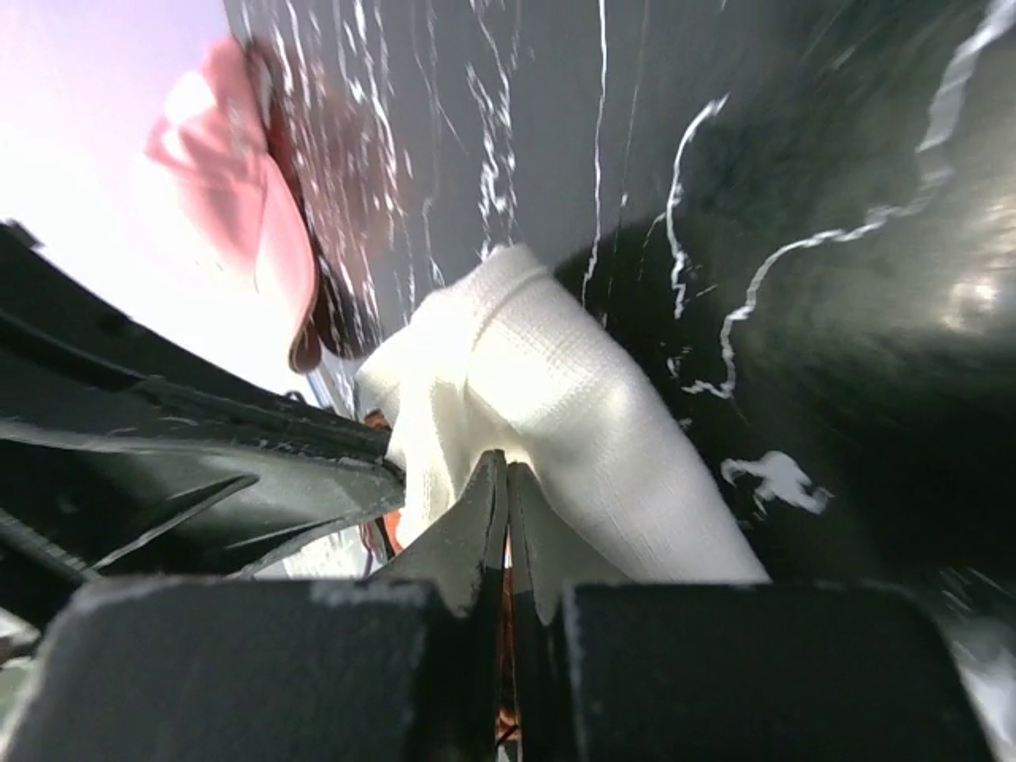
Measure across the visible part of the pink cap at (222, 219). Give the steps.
Real span: about 11.1 cm
Opposite edges: (167, 239), (292, 195)
Span in the image = sqrt((292 - 167)^2 + (239 - 195)^2) = 133 px
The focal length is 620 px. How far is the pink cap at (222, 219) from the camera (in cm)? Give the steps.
Distance from the camera = focal length * real span / span in the image = 620 * 11.1 / 133 = 51.7 cm
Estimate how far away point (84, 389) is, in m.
0.139
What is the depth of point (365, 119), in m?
0.271
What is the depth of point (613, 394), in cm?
12.3
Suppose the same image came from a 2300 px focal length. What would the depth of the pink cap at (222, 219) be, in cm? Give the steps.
Distance from the camera = focal length * real span / span in the image = 2300 * 11.1 / 133 = 192.0 cm
